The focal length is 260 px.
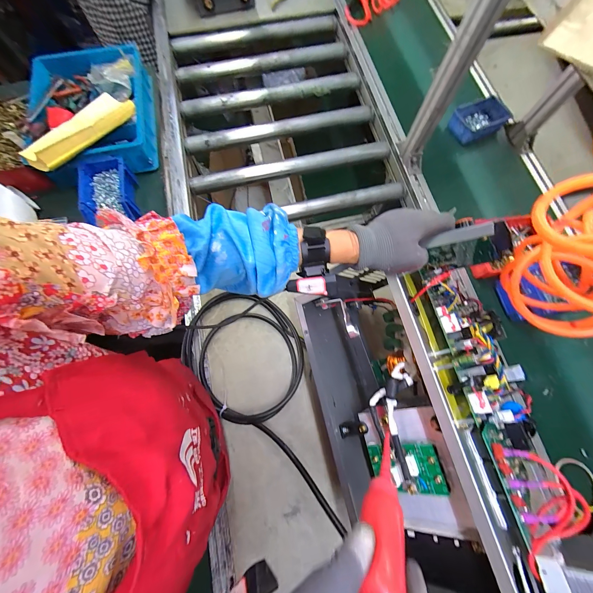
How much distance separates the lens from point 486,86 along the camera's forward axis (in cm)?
73.5

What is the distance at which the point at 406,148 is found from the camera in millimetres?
698

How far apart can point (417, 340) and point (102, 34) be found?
135.5cm

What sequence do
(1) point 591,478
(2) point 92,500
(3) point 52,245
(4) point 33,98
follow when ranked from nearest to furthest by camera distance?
(2) point 92,500 → (3) point 52,245 → (1) point 591,478 → (4) point 33,98

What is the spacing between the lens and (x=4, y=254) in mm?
170

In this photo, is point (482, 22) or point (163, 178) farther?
point (163, 178)

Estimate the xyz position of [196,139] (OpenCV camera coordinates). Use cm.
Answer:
(-29.2, -46.0, 75.2)

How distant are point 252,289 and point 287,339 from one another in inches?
10.75

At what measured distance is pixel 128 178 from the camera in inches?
25.50

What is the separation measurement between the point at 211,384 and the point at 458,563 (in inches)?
18.89

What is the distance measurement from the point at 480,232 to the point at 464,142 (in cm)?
63.2

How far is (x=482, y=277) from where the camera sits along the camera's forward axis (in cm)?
61.6

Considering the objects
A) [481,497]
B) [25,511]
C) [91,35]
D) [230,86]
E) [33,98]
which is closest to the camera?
[25,511]

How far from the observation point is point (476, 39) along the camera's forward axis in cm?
46.2

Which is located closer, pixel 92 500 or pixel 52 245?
pixel 92 500

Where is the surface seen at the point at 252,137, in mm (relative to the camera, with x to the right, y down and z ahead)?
(-134, -487, 787)

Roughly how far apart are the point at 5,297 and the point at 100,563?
17.8 cm

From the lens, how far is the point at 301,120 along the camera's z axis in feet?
2.593

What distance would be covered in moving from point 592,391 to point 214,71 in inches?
53.69

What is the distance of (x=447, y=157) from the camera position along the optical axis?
0.757 metres

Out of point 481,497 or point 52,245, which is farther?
point 481,497

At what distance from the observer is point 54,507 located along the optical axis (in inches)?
5.90

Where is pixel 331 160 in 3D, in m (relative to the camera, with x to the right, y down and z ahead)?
(0.103, -0.402, 0.764)
